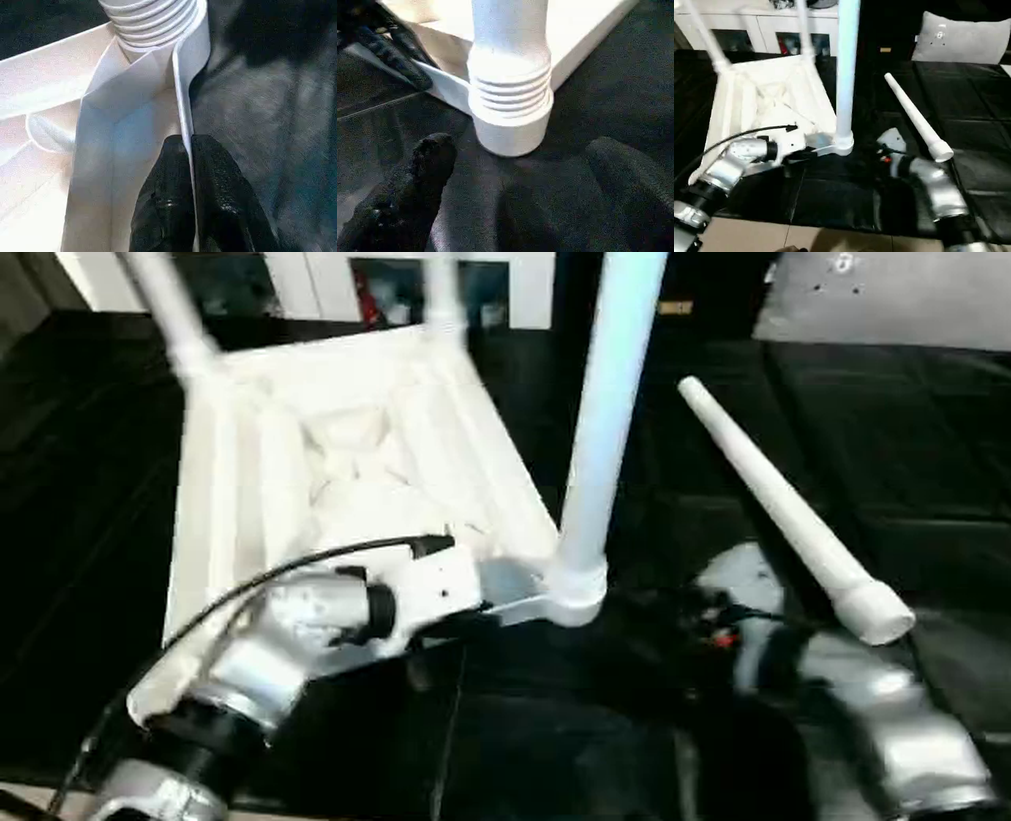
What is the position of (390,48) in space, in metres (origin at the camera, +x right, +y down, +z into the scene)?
(-0.097, -0.070, 0.181)

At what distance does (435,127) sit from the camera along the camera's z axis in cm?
18.0

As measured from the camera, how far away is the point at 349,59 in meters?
0.264

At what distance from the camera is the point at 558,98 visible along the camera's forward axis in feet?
0.681

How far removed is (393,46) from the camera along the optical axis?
7.31 inches

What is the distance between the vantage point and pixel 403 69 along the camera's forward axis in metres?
0.179

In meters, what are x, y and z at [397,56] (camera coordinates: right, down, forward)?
(-0.090, -0.062, 0.180)

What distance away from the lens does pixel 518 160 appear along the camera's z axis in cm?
15.6

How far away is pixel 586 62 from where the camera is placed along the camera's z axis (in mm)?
252

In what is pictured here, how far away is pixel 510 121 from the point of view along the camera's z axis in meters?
0.132

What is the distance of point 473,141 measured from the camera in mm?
170
